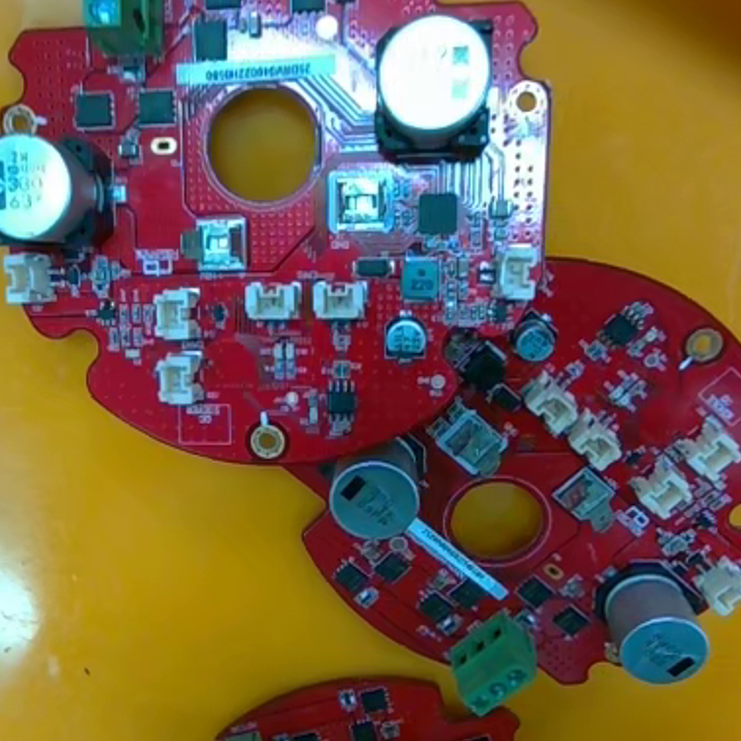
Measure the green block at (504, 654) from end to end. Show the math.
Real size ≈ 1.9 cm
Opposite edges: (458, 685), (532, 637)
Apparent size = √((532 - 458)² + (685 - 637)²) = 88 px
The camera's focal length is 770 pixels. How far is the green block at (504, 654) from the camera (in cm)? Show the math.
Distance from the camera = focal length × real size / apparent size = 770 × 1.9 / 88 = 16.6 cm
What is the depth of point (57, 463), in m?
0.157
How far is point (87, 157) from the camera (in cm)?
12.2
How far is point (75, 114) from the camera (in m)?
0.127
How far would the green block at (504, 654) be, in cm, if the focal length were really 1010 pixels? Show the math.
Distance from the camera = focal length × real size / apparent size = 1010 × 1.9 / 88 = 21.8 cm
